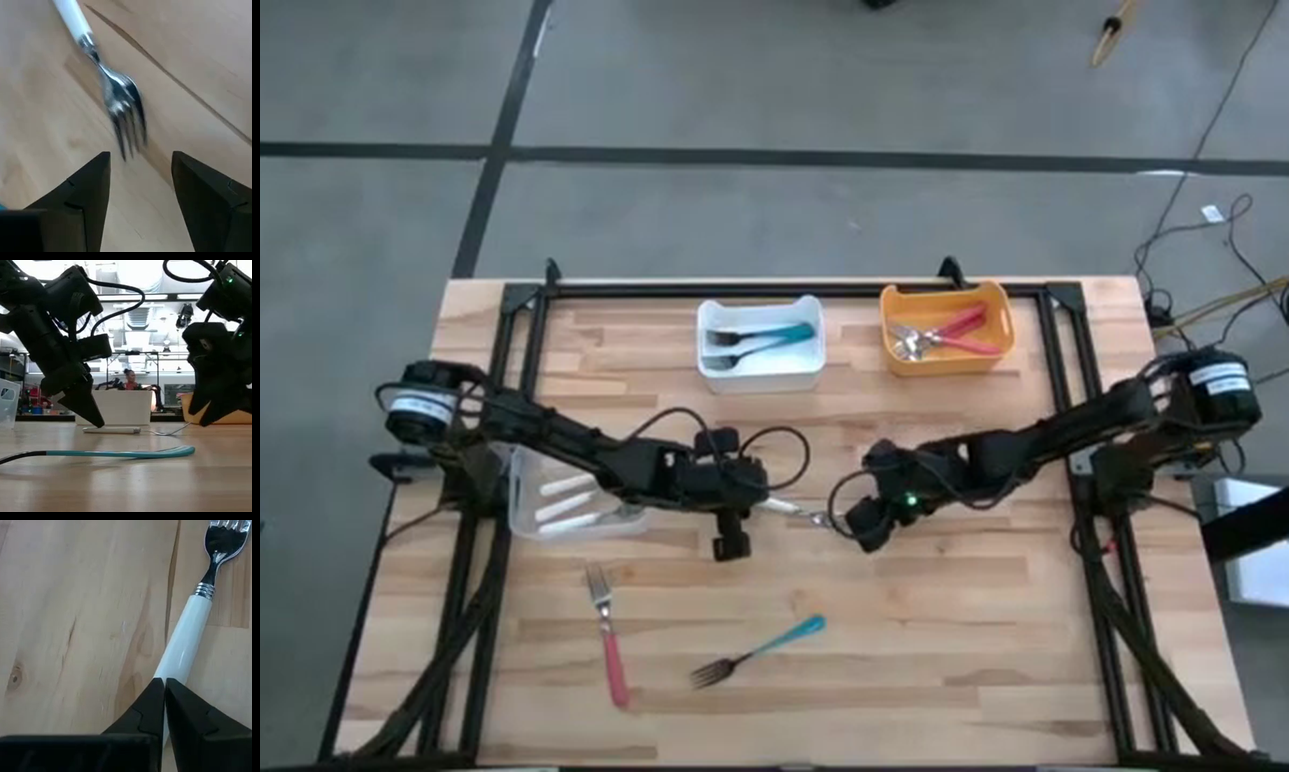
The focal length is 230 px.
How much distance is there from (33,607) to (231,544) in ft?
0.413

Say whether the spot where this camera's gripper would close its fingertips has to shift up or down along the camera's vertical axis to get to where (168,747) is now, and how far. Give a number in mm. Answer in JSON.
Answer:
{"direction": "down", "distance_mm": 30}

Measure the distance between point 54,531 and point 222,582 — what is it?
11.7 cm

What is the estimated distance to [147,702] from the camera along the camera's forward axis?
76mm

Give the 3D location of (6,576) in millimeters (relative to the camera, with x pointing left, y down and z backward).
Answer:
(78, -46, -156)

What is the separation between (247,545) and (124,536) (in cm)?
7.6

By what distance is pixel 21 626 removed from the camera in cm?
14.3

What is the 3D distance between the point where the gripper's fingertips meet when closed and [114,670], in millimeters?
31

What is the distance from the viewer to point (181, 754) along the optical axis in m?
0.076

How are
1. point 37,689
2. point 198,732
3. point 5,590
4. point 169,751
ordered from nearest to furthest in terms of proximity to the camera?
1. point 198,732
2. point 169,751
3. point 37,689
4. point 5,590

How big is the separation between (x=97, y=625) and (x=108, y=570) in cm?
3.7

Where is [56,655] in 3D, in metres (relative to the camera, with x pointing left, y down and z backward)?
(0.040, 0.005, -0.134)

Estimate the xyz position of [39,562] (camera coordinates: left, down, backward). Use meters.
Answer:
(0.057, -0.055, -0.154)

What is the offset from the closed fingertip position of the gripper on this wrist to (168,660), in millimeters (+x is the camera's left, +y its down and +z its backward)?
(-2, -13, -3)

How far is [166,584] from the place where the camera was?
13.3 centimetres

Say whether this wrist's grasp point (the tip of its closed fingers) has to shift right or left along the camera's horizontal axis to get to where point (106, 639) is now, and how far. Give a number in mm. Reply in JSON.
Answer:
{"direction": "left", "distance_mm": 30}

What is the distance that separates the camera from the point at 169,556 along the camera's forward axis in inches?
5.45

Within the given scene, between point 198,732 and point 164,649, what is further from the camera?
point 164,649

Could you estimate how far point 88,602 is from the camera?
0.140 metres

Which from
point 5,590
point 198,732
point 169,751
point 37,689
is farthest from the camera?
point 5,590

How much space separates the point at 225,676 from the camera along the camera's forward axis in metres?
0.113

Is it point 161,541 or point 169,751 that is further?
point 161,541

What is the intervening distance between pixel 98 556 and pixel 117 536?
0.062 feet

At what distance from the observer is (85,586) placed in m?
0.143

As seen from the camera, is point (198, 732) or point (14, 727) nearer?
point (198, 732)

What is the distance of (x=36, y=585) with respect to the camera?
0.150 m

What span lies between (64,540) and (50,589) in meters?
0.037
